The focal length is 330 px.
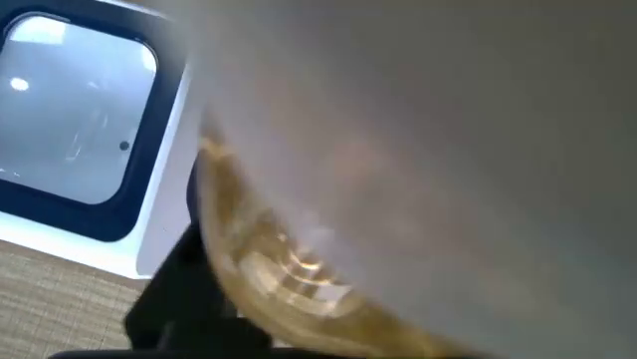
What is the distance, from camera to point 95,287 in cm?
15.7

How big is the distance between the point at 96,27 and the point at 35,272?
13.1 cm

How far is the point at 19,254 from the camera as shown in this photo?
0.524 feet

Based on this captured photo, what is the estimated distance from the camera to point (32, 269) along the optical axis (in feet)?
0.518

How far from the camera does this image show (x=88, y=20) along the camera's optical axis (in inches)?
3.81

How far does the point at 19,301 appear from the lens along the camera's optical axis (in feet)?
0.508

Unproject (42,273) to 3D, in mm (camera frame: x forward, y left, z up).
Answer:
(158, 134, -47)

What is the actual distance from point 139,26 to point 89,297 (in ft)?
0.434

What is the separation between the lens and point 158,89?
0.096 m

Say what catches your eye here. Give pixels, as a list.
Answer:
- bottle (289, 274)

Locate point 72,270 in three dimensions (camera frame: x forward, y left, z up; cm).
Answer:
(15.8, 12.0, -4.6)

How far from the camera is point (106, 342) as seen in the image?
5.98 inches

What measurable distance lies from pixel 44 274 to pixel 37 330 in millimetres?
25

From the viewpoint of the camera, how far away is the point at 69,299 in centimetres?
15.5
